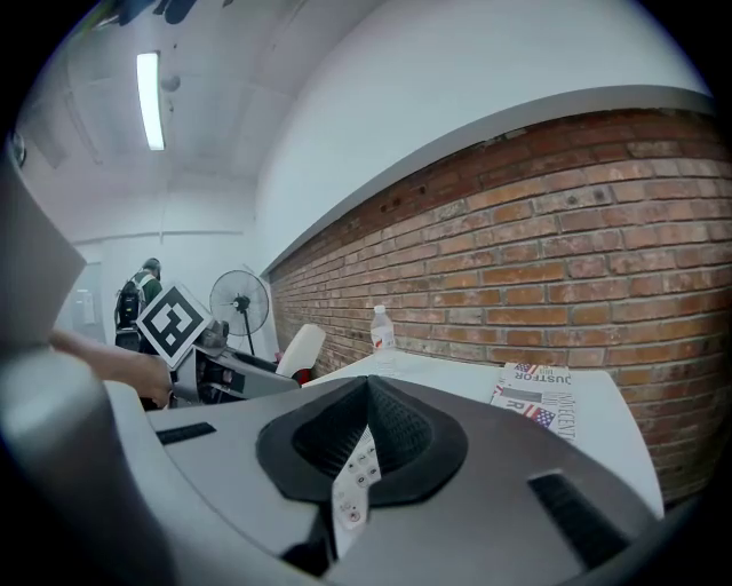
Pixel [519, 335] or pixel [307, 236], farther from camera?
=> pixel [307, 236]
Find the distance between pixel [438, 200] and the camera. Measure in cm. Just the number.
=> 53.7
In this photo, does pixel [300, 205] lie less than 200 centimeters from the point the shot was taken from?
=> yep
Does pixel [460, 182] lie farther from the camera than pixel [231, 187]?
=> nope
